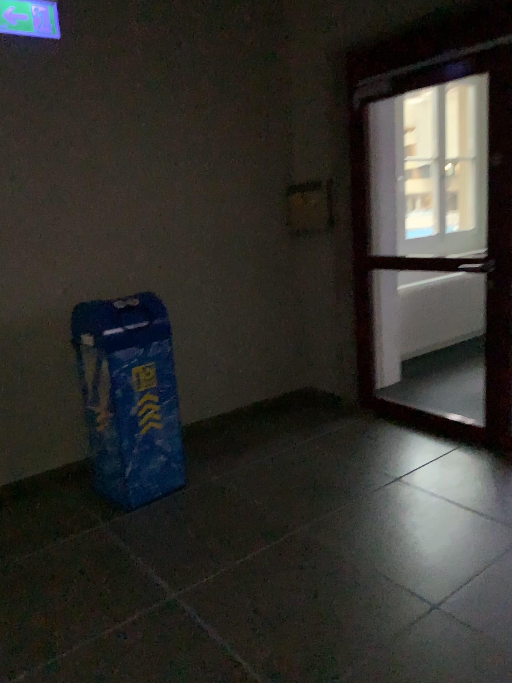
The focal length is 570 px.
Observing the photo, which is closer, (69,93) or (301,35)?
(69,93)

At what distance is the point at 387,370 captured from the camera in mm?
4496

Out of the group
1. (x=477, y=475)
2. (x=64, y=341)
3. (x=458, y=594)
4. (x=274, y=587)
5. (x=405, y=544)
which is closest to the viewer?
(x=458, y=594)

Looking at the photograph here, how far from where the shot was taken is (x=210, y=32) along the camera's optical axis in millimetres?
3629

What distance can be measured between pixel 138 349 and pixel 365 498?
136 centimetres

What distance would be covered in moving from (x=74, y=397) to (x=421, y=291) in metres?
2.96

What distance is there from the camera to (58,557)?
2541 millimetres

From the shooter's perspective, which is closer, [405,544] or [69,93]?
[405,544]

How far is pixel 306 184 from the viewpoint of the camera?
4031 mm

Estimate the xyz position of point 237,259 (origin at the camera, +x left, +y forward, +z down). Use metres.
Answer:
(0.12, 3.97, -0.53)

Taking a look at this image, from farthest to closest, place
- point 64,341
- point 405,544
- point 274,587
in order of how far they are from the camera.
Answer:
point 64,341, point 405,544, point 274,587

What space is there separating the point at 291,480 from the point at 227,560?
764mm

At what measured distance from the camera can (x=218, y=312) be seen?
3.93m

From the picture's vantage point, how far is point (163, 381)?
293cm

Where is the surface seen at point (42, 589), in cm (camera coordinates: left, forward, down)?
(87, 233, 105)

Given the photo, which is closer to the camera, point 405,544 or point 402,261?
point 405,544

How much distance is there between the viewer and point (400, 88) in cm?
338

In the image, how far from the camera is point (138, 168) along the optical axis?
11.3ft

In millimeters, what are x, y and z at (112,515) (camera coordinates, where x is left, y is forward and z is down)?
(725, 2877, 919)

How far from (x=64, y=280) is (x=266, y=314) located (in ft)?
4.99

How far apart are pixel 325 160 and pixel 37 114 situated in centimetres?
193

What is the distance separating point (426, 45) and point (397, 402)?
2.22m

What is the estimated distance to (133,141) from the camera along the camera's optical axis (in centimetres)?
339
